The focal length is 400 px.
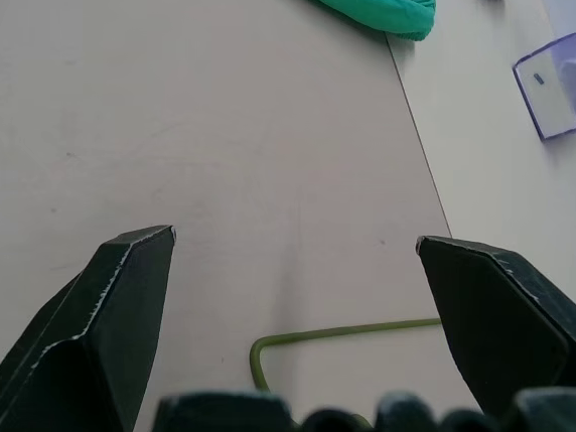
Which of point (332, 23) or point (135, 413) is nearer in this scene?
point (135, 413)

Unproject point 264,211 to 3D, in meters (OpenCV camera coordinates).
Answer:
(-0.011, -0.002, 0.186)

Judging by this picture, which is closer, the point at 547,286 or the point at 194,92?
the point at 547,286

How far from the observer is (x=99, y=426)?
63mm

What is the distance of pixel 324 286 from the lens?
19.6 cm

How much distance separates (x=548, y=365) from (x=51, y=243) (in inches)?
5.29

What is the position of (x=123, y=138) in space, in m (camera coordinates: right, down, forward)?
(-0.064, -0.030, 0.151)

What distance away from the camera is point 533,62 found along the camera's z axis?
0.430 meters

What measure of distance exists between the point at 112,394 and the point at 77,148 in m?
0.106

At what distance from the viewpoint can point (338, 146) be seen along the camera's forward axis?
0.765ft

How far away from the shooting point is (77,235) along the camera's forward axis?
0.433 feet

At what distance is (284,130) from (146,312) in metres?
0.148

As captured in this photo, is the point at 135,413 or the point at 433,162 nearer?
the point at 135,413

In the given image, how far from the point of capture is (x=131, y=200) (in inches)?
5.80

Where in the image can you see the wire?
(346, 330)

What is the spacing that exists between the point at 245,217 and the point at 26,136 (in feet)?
0.291

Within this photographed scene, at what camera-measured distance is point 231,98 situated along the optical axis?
0.192 meters

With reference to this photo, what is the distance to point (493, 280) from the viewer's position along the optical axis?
73 mm
